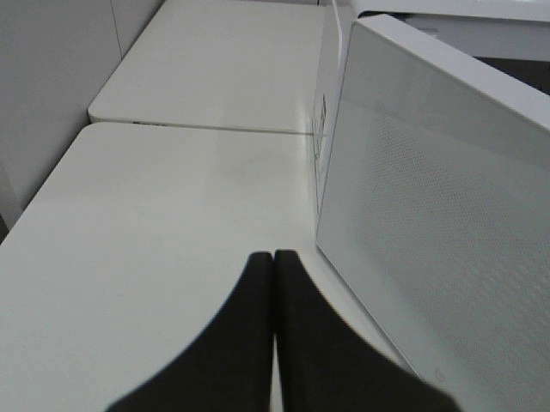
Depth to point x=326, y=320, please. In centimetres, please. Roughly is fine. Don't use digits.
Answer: eight centimetres
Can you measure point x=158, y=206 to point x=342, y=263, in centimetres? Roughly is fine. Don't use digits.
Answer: twenty-four centimetres
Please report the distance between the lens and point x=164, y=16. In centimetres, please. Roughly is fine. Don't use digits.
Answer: one hundred three centimetres
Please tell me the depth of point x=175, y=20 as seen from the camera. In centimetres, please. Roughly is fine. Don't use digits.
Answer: one hundred two centimetres
